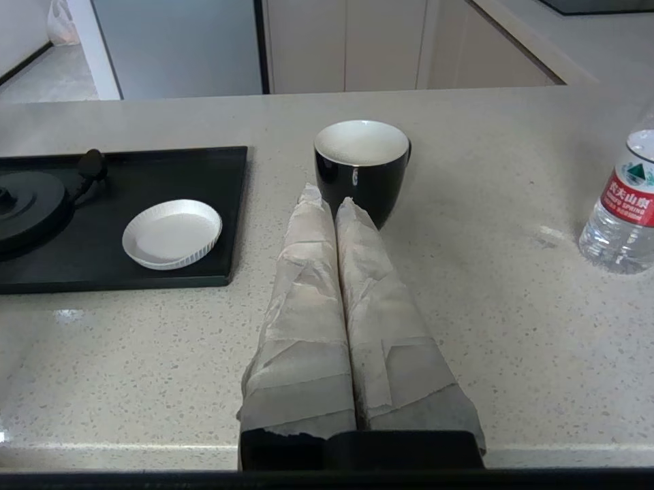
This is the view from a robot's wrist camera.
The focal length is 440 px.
Q: What's the range from the camera to the spot at pixel <161, 410>? Say it as you would aloud.
A: Thirty centimetres.
Q: What's the range from the camera to the spot at pixel <133, 314>? Say it as you would aloud.
A: Thirty-six centimetres.
Q: What's the range from the camera to the spot at pixel <648, 437>? Say it as you would aloud.
A: Thirty-one centimetres.
Q: What's the range from the camera to the spot at pixel <538, 342>? Say it as you would aloud.
A: Thirty-six centimetres.
Q: What's the range from the camera to the spot at pixel <24, 132>? Say it as you would aloud.
A: Fifty-nine centimetres.
Q: What's the range from the camera to the spot at pixel <209, 62>? Say it as you would aloud.
A: One hundred fifty-nine centimetres.
Q: How far back from the lens is the spot at pixel <97, 424>? Say it as you would aloud.
A: Thirty centimetres.
